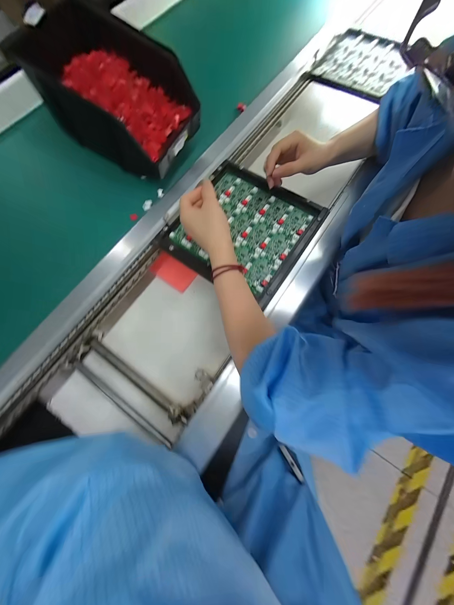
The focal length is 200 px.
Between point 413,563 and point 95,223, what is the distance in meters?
1.486

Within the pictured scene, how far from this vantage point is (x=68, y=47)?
0.310 m

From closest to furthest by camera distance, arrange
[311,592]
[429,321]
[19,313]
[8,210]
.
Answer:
[429,321], [311,592], [8,210], [19,313]

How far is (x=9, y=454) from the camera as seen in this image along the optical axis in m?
0.184

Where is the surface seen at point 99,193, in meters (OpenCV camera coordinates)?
(-0.274, -0.235, 0.421)

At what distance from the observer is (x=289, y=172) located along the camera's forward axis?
31.5 centimetres

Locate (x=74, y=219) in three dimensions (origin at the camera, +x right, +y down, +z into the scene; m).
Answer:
(-0.354, -0.195, 0.457)

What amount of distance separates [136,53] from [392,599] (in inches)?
62.82

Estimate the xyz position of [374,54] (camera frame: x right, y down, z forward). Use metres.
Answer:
(0.326, -0.548, 0.433)

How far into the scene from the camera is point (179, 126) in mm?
350

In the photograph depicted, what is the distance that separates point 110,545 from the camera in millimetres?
132

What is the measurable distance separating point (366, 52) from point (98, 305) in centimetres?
77.7

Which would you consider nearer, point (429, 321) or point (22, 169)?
point (429, 321)

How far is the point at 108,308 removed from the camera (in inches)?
13.99

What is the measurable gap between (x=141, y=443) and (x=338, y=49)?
0.831 meters

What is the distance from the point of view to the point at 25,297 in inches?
19.59

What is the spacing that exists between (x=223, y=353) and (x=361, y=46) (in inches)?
29.45

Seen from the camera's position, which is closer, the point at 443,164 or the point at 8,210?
the point at 443,164

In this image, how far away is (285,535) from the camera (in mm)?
297

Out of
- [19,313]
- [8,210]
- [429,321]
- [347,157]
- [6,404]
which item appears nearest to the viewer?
[429,321]

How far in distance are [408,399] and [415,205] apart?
20.7 cm

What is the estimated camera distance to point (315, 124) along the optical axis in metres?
0.618

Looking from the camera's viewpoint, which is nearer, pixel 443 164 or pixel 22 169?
pixel 443 164
